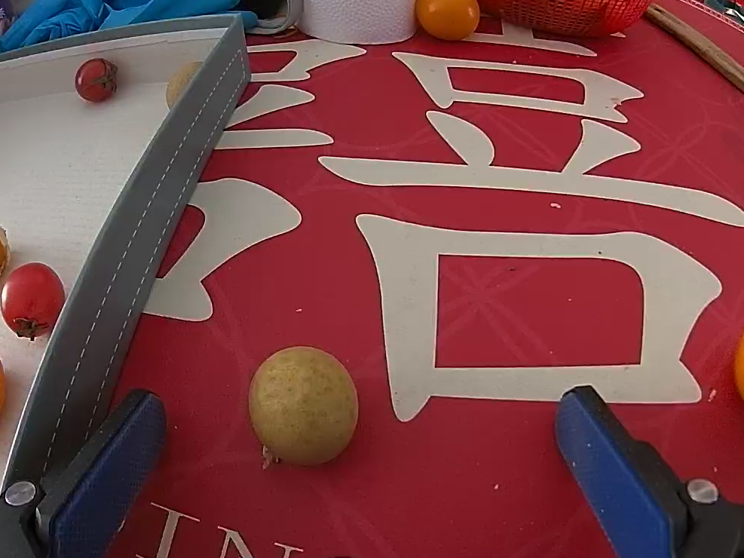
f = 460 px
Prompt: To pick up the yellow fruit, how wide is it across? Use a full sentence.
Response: The estimated width of the yellow fruit is 1.0 inches.

